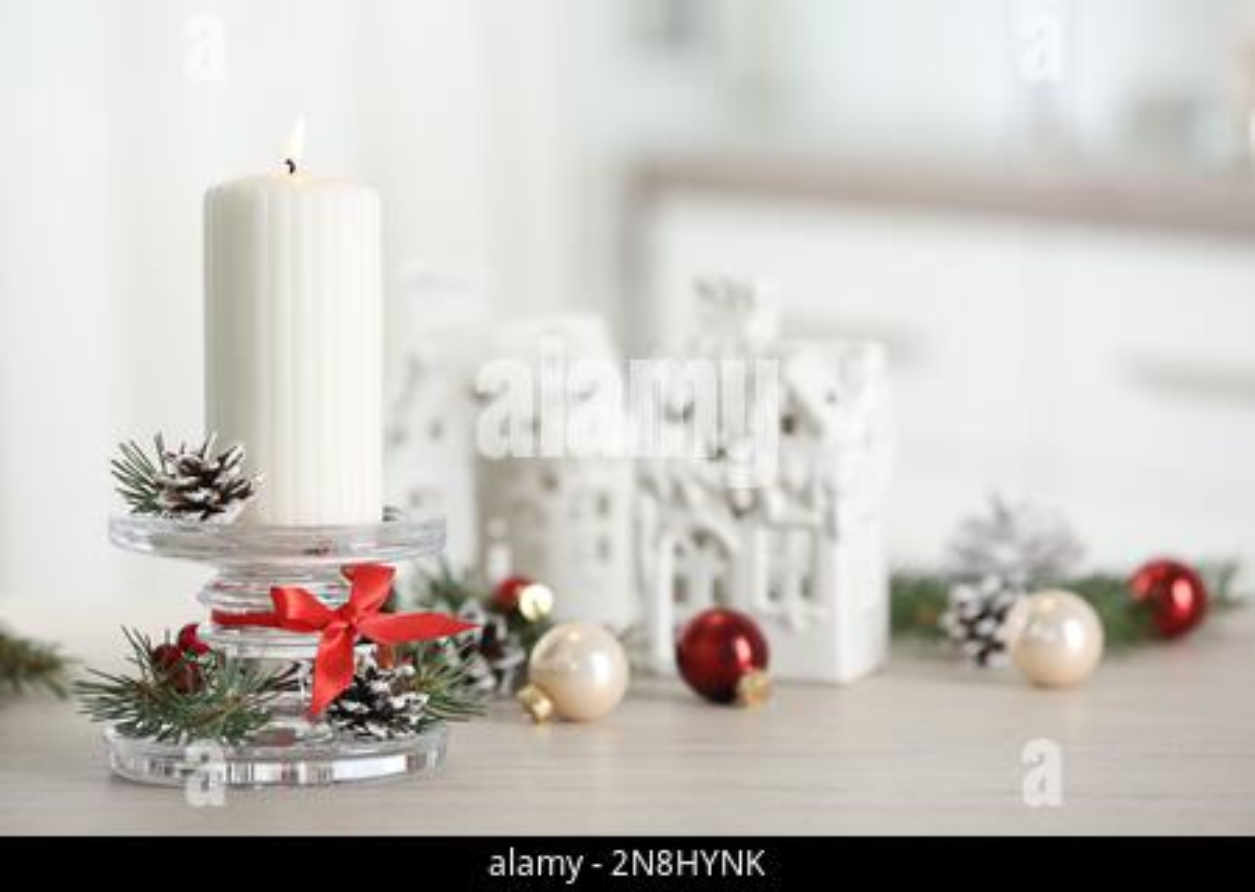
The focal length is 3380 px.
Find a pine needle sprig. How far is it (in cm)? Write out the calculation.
Location: (177, 709)
Endpoints: (73, 689), (288, 689)
Size in pixels = 288 - 73 = 215 px
Actual size ~ 8.4 cm
Distance from the camera = focal length * actual size / size in pixels = 3380 * 8.4 / 215 = 132.1 cm
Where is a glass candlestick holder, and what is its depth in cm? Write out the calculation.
Location: (277, 648)
Endpoints: (271, 784), (280, 528)
Size in pixels = sqrt((280 - 271)**2 + (784 - 528)**2) = 256 px
Actual size ~ 10.1 cm
Distance from the camera = focal length * actual size / size in pixels = 3380 * 10.1 / 256 = 133.4 cm
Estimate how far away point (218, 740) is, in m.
1.319
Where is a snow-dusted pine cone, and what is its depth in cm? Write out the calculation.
Location: (185, 480)
Endpoints: (115, 475), (255, 486)
Size in pixels = sqrt((255 - 115)**2 + (486 - 475)**2) = 140 px
Actual size ~ 5.5 cm
Distance from the camera = focal length * actual size / size in pixels = 3380 * 5.5 / 140 = 132.8 cm
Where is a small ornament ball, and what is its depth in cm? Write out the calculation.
Location: (575, 673)
Endpoints: (525, 709), (617, 642)
Size in pixels = sqrt((617 - 525)**2 + (709 - 642)**2) = 114 px
Actual size ~ 5.0 cm
Distance from the camera = focal length * actual size / size in pixels = 3380 * 5.0 / 114 = 148.2 cm
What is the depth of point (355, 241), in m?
1.338
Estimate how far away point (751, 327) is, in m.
1.650
